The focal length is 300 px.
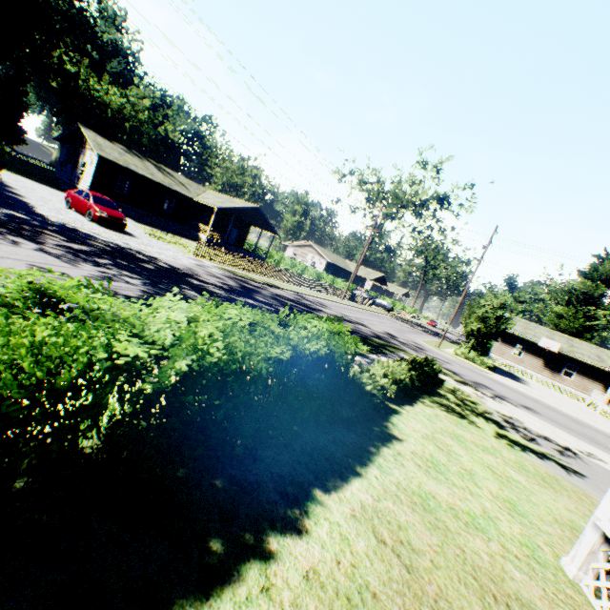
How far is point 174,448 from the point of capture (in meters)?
3.13

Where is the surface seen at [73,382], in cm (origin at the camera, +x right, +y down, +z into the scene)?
(-151, 51, 199)

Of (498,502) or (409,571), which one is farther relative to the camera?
(498,502)

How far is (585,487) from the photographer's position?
27.6ft

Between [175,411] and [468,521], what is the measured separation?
16.0 feet

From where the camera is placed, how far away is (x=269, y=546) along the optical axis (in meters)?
3.05

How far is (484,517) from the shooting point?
16.6 feet

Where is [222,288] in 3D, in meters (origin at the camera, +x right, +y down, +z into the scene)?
(-4.02, -0.81, 14.86)

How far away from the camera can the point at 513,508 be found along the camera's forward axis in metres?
5.71

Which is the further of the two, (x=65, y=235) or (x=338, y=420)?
(x=65, y=235)

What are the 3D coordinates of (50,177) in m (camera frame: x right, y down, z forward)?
(-33.70, -16.82, 40.31)

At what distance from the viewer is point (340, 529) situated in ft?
11.9

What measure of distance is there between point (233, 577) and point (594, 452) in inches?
653

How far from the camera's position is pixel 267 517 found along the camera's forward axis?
3.38 meters

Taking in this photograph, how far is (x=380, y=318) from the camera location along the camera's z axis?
35.4 metres

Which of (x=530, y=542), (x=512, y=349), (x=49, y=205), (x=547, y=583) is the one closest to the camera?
(x=547, y=583)

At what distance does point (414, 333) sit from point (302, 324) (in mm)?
32612

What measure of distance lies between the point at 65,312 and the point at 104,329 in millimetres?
812

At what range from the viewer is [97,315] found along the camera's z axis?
255cm

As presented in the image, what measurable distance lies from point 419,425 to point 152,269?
11.5 meters

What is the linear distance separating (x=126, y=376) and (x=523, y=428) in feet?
47.9

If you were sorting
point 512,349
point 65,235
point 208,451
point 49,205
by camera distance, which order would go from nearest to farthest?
point 208,451 → point 65,235 → point 49,205 → point 512,349

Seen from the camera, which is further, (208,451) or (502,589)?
(502,589)
